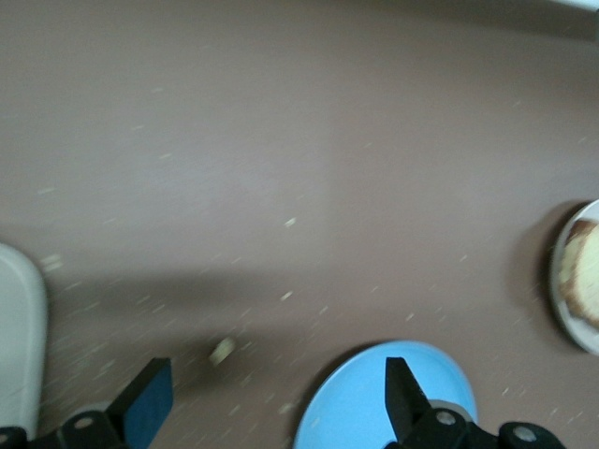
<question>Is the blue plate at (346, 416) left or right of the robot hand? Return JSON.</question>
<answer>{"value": "right"}</answer>
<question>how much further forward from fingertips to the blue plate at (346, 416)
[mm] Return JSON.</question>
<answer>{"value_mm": 183}</answer>
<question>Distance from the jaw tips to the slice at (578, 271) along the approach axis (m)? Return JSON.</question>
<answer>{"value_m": 0.229}</answer>
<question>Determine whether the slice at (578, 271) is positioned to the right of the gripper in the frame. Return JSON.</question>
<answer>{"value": true}</answer>
